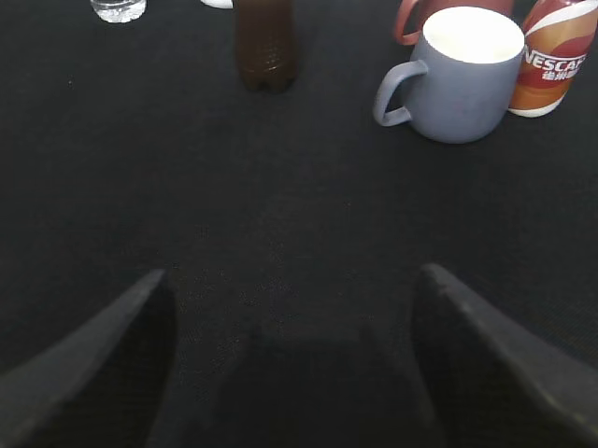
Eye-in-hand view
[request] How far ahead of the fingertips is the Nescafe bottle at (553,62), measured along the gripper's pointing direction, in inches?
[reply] Along the gripper's pointing direction, the Nescafe bottle at (553,62) lies ahead of the fingertips by 10.2 in.
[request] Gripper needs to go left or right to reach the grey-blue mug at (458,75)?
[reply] The grey-blue mug at (458,75) is positioned to the gripper's right.
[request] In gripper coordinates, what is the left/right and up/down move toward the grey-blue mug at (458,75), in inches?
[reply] The in-plane displacement from the gripper axis to the grey-blue mug at (458,75) amounts to 4.6 in to the right and 0.9 in up.
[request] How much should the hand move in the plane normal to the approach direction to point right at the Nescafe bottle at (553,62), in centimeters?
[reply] Aligning the claw with the Nescafe bottle at (553,62) in gripper coordinates takes 20.0 cm to the right and 2.8 cm up.
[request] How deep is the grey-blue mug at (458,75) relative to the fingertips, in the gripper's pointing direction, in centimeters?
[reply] Only counting the approach direction, the grey-blue mug at (458,75) is forward of the fingertip plane by 23.0 cm.
